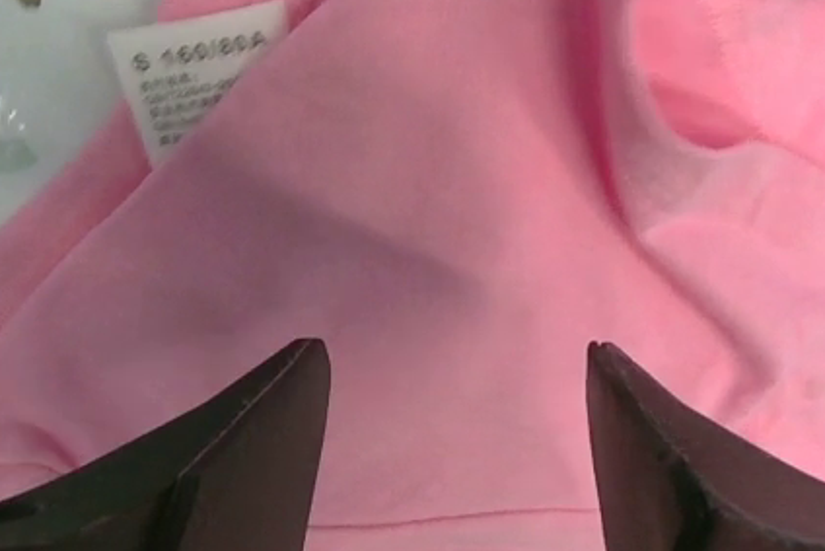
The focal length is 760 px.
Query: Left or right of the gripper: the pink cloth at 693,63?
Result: right
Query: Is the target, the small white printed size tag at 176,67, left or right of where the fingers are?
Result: left
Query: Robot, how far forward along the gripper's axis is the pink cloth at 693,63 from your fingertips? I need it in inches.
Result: 3.0
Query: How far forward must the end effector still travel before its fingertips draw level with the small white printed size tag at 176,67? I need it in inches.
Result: 1.5
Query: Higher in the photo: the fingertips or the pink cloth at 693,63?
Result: the pink cloth at 693,63
